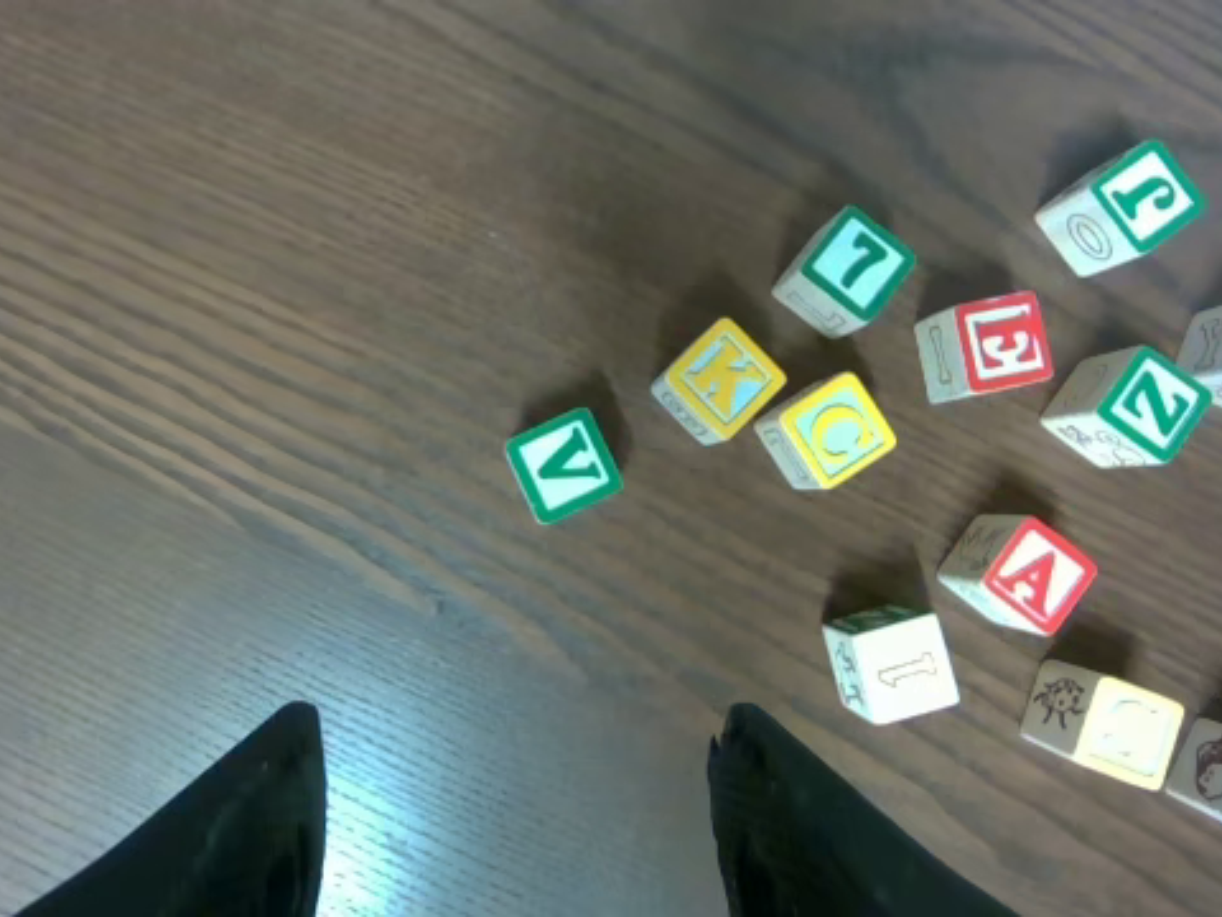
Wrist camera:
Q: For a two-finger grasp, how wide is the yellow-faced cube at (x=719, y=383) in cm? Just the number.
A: 3.4
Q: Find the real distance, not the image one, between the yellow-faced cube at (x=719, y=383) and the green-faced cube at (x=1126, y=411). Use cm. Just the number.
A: 13.7
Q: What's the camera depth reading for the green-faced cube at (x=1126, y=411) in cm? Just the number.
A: 27.2
